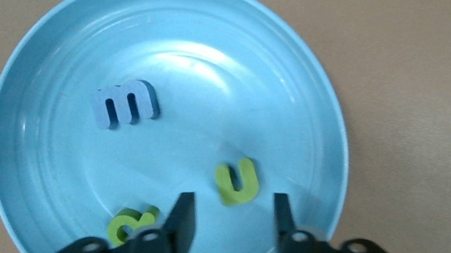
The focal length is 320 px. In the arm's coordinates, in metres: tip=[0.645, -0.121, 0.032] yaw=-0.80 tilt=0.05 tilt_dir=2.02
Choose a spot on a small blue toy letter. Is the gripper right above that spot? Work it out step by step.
Small blue toy letter: pixel (130, 101)
Where the gripper would land: (237, 205)
Offset right in the image: about -0.060 m
Offset up in the image: about 0.061 m
Image right, in the arm's axes = (cos(yaw), sin(yaw)) = (cos(-0.80), sin(-0.80)) = (0.697, -0.717)
Image up, in the arm's axes = (-sin(yaw), cos(yaw)) = (0.717, 0.697)
Move = offset right * image right + offset up * image up = -0.060 * (0.697, -0.717) + 0.061 * (0.717, 0.697) = (0.002, 0.086) m
New position = tip + move = (0.645, -0.121) + (0.002, 0.086) = (0.647, -0.035) m
Length of the move = sqrt(0.002^2 + 0.086^2) = 0.086 m
Lined up (within 0.02 m)? 0.086 >= 0.02, so no
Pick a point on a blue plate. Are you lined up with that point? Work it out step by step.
Blue plate: pixel (244, 90)
Where the gripper would land: (237, 205)
Offset right in the image: about 0.005 m
Offset up in the image: about 0.066 m
Image right, in the arm's axes = (cos(yaw), sin(yaw)) = (cos(-0.80), sin(-0.80)) = (0.697, -0.717)
Image up, in the arm's axes = (-sin(yaw), cos(yaw)) = (0.717, 0.697)
Move = offset right * image right + offset up * image up = 0.005 * (0.697, -0.717) + 0.066 * (0.717, 0.697) = (0.051, 0.042) m
New position = tip + move = (0.645, -0.121) + (0.051, 0.042) = (0.696, -0.079) m
Length of the move = sqrt(0.051^2 + 0.042^2) = 0.066 m
Lined up (within 0.02 m)? 0.066 >= 0.02, so no
